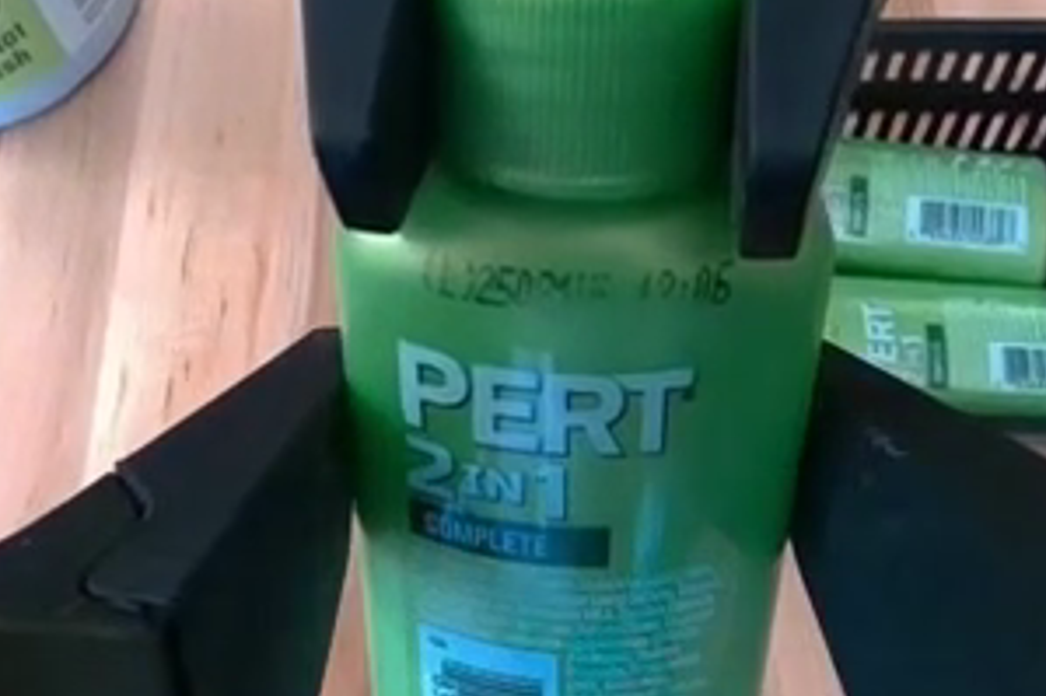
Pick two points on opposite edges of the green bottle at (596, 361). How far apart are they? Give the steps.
Real size ≈ 3.7 cm
Endpoints: (344, 361), (813, 361)
Size in pixels = 813 - 344 = 469 px
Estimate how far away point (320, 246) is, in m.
0.338
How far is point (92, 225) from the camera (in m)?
0.345
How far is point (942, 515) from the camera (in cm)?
7.4
